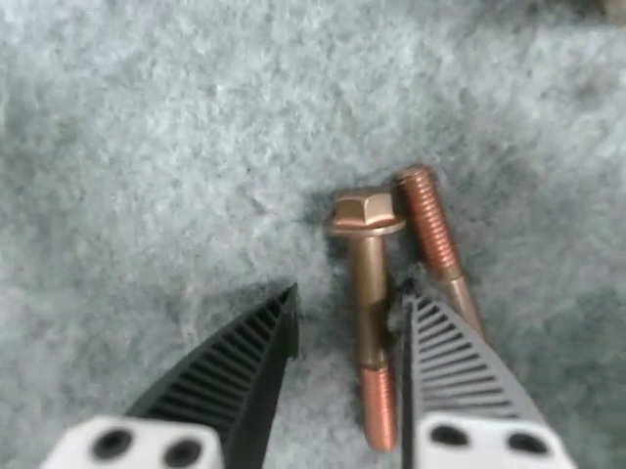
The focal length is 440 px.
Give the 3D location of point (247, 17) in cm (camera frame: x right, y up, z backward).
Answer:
(-1.7, 5.6, -11.3)

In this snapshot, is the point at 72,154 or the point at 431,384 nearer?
the point at 431,384

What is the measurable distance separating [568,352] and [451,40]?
0.086m

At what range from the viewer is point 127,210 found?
0.414 ft

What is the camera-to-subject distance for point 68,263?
0.432ft

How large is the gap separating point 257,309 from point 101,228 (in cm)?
5.4

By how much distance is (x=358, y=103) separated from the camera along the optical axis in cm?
11.3

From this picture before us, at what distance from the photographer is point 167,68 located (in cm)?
11.8

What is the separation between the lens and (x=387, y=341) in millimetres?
117

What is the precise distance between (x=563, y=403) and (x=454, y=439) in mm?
67

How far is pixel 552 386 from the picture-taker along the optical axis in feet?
0.392

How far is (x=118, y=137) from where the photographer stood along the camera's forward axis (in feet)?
0.403

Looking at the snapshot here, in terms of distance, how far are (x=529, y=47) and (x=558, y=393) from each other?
90 millimetres

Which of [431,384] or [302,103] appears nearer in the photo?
[431,384]

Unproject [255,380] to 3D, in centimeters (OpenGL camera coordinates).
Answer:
(-1.2, -3.1, -9.4)

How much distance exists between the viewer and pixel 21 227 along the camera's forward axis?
13.2 cm

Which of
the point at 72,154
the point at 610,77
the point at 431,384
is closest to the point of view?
the point at 431,384

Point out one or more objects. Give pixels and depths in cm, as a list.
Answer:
- bolt [371,304]: 11.3 cm
- carpet [148,147]: 12.2 cm
